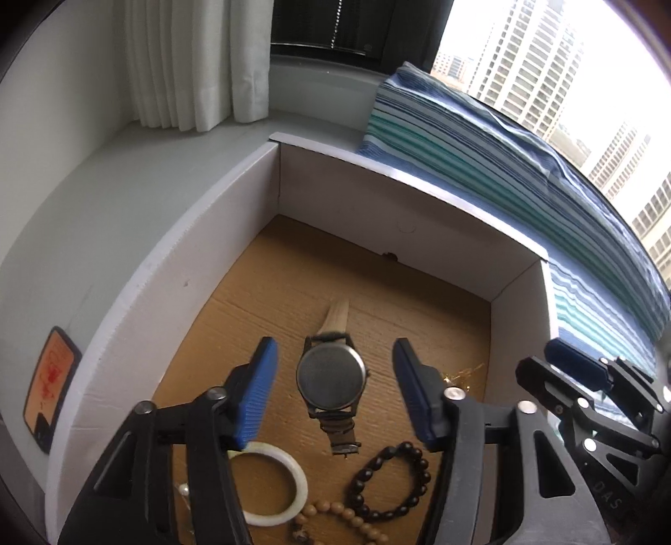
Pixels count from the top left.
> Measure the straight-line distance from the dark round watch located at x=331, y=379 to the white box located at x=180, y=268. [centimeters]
13.4
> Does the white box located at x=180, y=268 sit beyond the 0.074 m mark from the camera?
Yes.
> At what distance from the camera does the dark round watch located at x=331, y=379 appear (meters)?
0.106
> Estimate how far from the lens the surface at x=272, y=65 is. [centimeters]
36.9
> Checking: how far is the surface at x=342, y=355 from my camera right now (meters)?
0.108
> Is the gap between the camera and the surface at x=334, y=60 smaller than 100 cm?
Yes.
